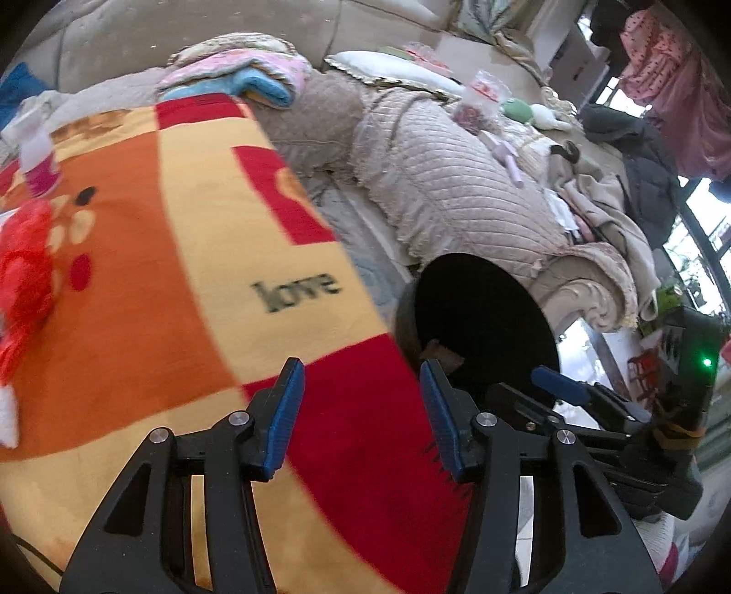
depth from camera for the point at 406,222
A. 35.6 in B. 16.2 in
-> A.
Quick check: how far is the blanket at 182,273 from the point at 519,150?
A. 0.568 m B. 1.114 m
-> B.
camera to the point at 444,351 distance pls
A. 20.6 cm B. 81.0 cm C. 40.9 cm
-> C.
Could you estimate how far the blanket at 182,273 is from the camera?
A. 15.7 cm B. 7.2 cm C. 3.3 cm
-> A.
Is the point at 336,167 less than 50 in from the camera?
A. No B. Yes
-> B.
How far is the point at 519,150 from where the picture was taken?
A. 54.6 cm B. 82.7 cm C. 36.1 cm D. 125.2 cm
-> B.
